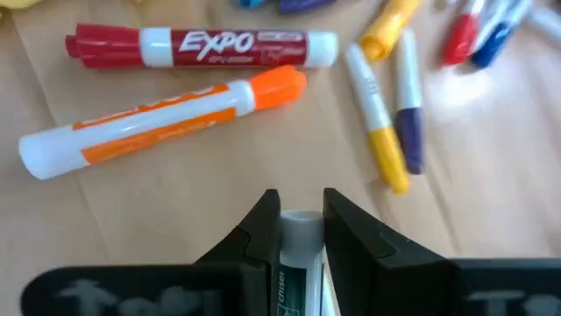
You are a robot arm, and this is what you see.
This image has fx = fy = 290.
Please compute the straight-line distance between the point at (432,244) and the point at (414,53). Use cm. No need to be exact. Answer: Close to 12 cm.
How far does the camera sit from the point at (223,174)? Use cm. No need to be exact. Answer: About 14 cm from the camera.
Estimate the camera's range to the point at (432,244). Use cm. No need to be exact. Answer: It's 17 cm away.
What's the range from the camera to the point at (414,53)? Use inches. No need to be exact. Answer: Somewhere near 7 in.
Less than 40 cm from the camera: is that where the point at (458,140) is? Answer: Yes.
